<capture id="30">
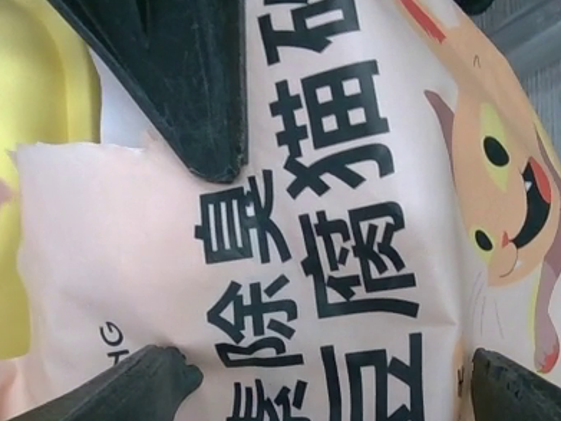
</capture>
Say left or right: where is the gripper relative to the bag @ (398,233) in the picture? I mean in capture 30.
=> Left
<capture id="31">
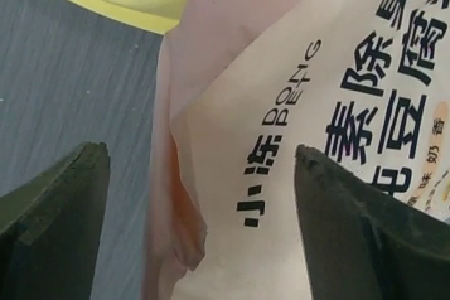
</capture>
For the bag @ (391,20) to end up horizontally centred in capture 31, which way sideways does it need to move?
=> Left
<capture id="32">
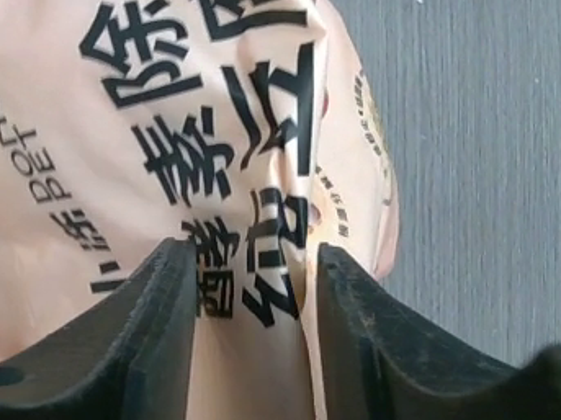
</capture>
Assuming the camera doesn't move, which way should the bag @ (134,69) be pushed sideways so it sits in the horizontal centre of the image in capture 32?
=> Right
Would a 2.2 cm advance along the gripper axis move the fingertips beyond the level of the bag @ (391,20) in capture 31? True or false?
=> False
